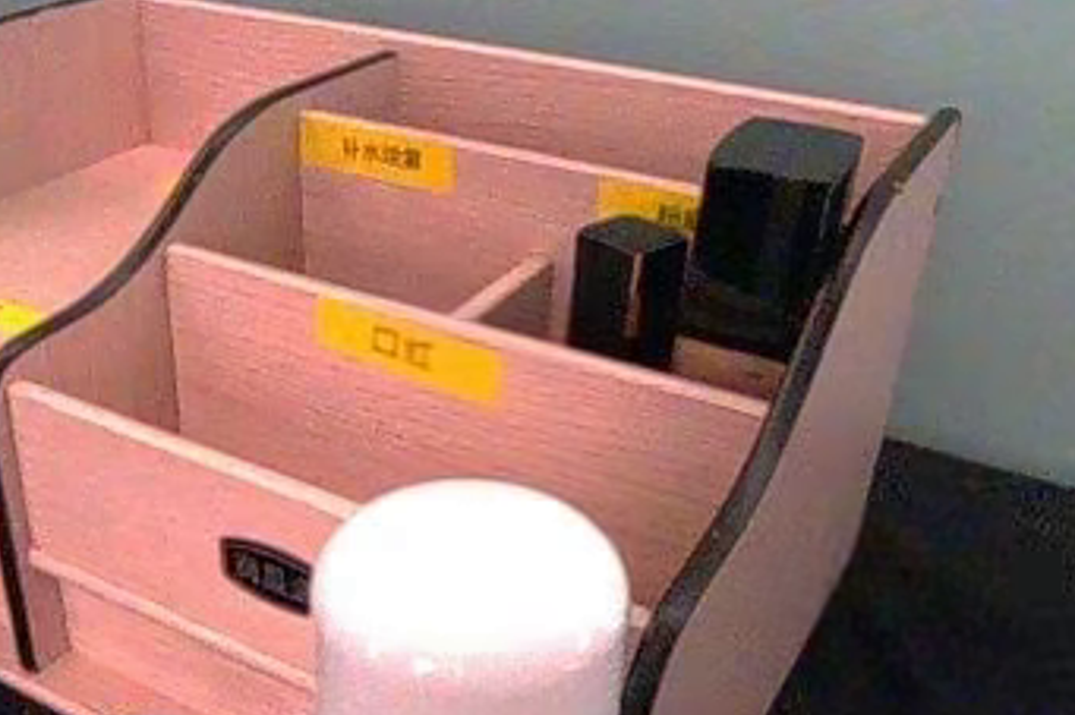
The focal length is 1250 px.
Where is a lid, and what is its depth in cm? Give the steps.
Location: (474, 606)
Edge pixels: (319, 658), (622, 658)
Span in the image = 622 − 319 = 303 px
Physical span ≈ 3.0 cm
Distance from the camera = focal length × physical span / span in the image = 1250 × 3.0 / 303 = 12.4 cm
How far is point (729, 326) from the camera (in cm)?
26.4
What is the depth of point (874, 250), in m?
0.257
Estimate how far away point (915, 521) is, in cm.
39.6
